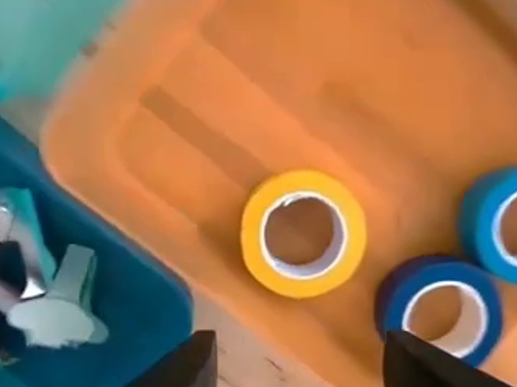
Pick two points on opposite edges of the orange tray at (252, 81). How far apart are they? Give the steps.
Actual span ≈ 19.5 cm
Edges: (267, 339), (505, 42)
Span in the image = √((505 - 267)² + (339 - 42)²) = 381 px
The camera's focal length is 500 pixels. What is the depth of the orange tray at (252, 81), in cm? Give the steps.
Depth = focal length × actual span / span in the image = 500 × 19.5 / 381 = 25.6 cm
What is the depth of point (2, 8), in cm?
24.2
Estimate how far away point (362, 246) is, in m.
0.244
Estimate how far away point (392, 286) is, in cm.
26.0
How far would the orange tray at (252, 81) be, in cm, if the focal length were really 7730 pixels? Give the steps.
Depth = focal length × actual span / span in the image = 7730 × 19.5 / 381 = 395.6 cm
